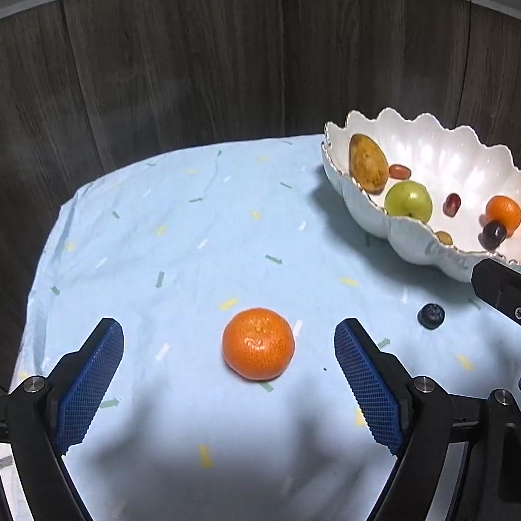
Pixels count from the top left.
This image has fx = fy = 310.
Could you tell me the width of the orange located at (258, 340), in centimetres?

~4.3 centimetres

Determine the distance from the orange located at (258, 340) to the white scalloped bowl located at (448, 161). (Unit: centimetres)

~35.7 centimetres

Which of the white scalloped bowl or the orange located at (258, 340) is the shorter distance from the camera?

The orange

